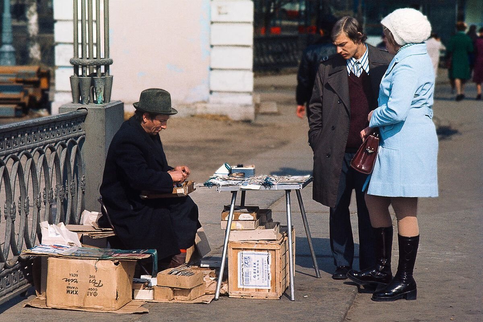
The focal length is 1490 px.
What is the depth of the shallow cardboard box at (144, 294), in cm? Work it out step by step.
Opposite edges: (133, 294), (153, 294)
True size ≈ 12.8 cm
Size in the image = 153 − 133 = 20 px
Distance = focal length × true size / size in the image = 1490 × 12.8 / 20 = 953.6 cm
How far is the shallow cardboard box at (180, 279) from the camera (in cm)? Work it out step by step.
Opposite edges: (156, 278), (203, 277)
True size ≈ 29.2 cm
Size in the image = √((203 − 156)² + (278 − 277)²) = 47 px
Distance = focal length × true size / size in the image = 1490 × 29.2 / 47 = 925.7 cm
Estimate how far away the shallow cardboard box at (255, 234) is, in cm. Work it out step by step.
Opposite edges: (229, 232), (279, 230)
True size ≈ 31.4 cm
Size in the image = √((279 − 229)² + (232 − 230)²) = 50 px
Distance = focal length × true size / size in the image = 1490 × 31.4 / 50 = 935.7 cm
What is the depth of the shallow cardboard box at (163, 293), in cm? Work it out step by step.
Opposite edges: (153, 293), (173, 293)
True size ≈ 12.6 cm
Size in the image = 173 − 153 = 20 px
Distance = focal length × true size / size in the image = 1490 × 12.6 / 20 = 938.7 cm
